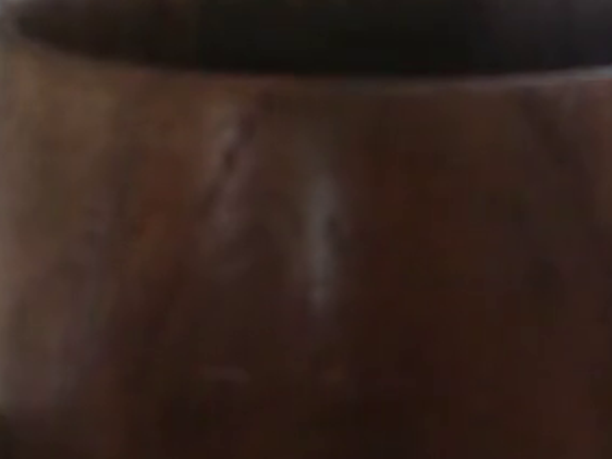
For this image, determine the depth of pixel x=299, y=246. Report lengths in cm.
7cm.
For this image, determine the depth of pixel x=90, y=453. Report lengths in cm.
8cm.
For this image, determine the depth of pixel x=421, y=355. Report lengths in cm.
7cm.
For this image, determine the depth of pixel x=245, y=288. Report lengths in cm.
7cm.
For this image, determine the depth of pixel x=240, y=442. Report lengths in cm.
7cm.
